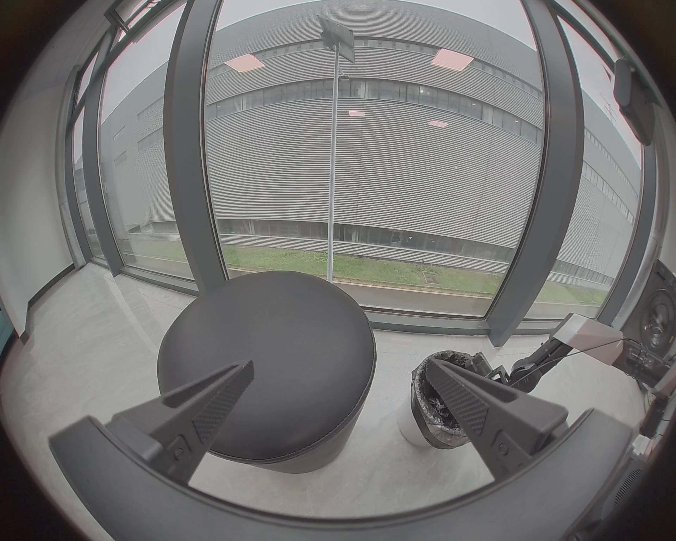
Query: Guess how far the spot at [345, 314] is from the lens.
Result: Roughly 25.2 cm
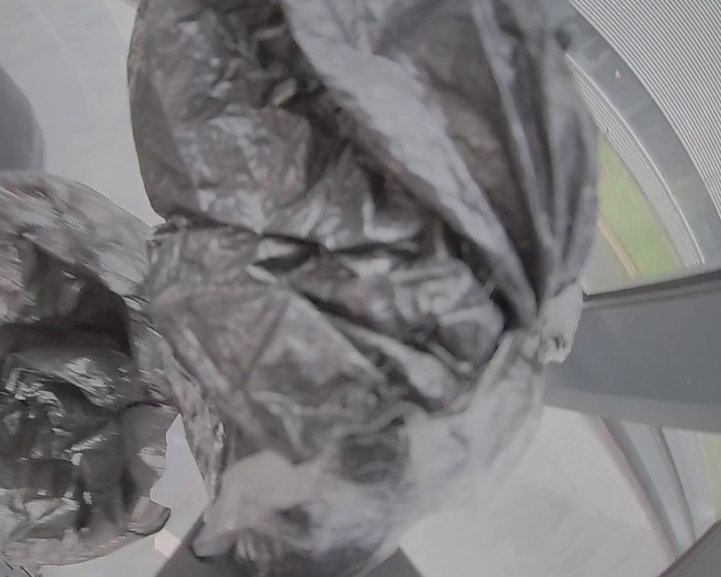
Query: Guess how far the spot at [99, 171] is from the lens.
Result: Roughly 31.7 cm
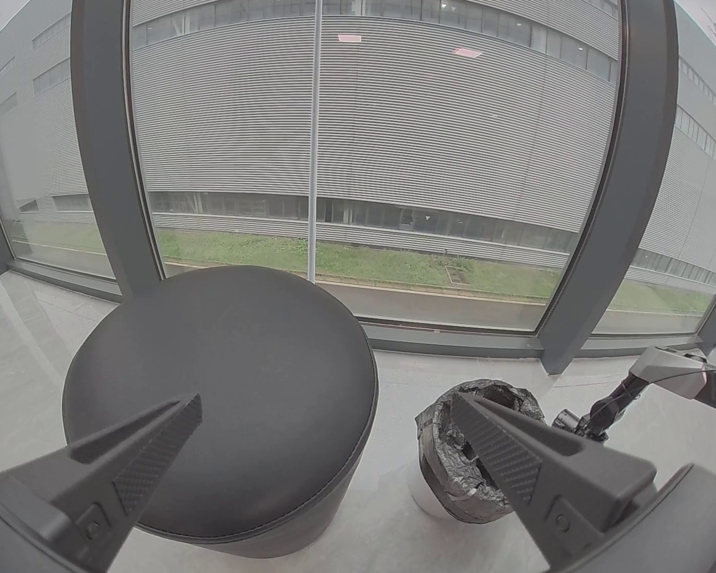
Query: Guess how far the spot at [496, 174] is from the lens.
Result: Roughly 62.4 cm
